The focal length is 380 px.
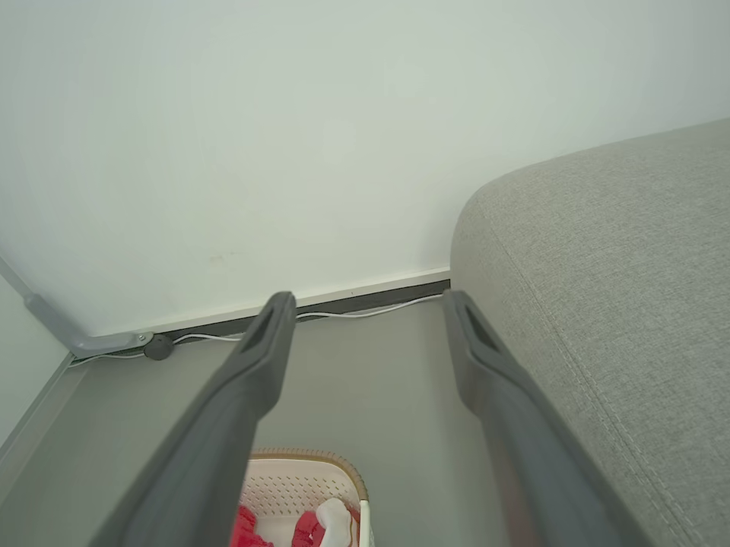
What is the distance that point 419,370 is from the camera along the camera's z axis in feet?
2.159

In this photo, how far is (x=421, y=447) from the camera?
0.551 metres

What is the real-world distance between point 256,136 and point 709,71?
0.687m

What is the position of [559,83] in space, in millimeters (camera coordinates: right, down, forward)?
(281, -274, 539)

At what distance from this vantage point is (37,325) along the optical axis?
2.574 ft

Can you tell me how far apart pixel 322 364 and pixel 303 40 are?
544mm

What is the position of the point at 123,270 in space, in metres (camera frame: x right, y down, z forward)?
(-0.500, -0.006, 0.761)

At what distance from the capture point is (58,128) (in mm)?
592

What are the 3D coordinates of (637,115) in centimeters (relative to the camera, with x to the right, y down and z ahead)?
(41.9, -24.4, 57.1)

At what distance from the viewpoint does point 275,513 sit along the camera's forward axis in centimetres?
49.0

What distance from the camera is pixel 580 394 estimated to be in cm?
26.0

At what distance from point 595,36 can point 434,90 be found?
0.736 ft

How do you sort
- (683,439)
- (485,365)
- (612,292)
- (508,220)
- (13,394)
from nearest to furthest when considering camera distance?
(485,365) < (683,439) < (612,292) < (508,220) < (13,394)

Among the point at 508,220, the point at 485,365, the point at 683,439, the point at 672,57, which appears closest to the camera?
the point at 485,365

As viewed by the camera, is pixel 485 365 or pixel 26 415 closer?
pixel 485 365

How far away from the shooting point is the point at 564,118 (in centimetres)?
56.8

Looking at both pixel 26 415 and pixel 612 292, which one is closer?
pixel 612 292

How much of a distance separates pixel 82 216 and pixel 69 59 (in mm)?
279

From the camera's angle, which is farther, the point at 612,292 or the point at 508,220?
the point at 508,220

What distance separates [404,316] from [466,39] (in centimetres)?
49.2

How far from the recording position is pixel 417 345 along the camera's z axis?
0.706 m

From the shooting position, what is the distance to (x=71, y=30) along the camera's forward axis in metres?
0.507

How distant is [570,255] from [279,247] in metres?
0.539
